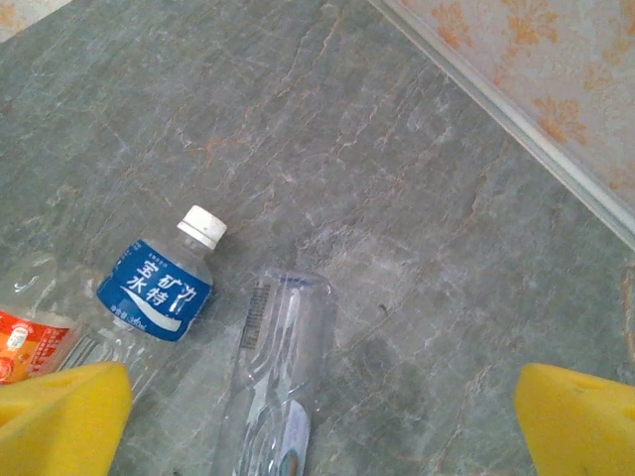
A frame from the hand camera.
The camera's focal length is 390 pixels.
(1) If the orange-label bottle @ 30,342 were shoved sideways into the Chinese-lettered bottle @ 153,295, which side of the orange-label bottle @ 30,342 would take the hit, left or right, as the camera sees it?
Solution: Right
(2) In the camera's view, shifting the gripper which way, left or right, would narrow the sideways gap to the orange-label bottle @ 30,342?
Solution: Left
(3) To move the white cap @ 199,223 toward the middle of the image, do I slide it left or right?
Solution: Right
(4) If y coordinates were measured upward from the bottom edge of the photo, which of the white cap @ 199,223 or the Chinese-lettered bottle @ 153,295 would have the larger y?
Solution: The white cap
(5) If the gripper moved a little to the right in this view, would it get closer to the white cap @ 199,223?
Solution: No
